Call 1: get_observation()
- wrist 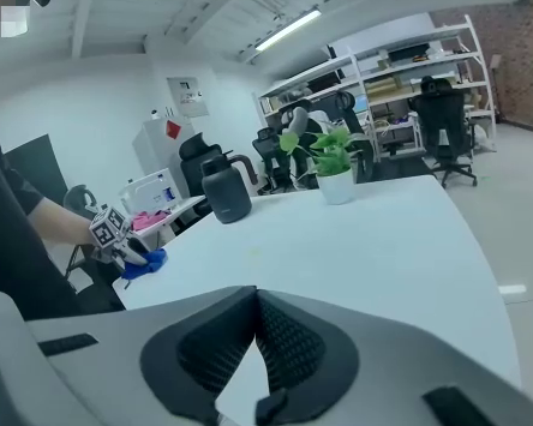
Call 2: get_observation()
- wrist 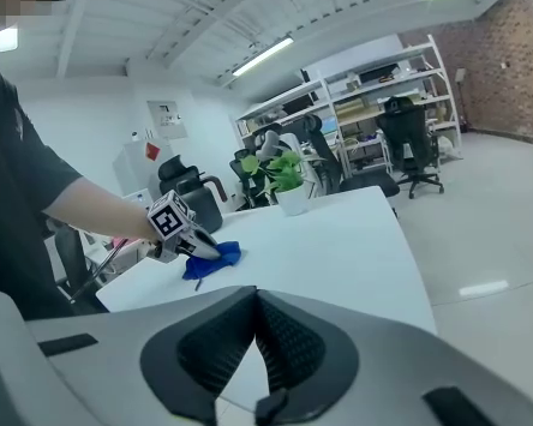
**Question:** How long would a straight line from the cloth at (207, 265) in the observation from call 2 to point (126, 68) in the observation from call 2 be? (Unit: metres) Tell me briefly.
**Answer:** 2.96 metres or so.

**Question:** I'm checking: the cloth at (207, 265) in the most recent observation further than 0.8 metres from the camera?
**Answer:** No

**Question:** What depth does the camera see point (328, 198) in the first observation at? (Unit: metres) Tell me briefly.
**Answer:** Looks like 0.47 metres.

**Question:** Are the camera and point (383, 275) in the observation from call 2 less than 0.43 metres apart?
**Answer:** Yes

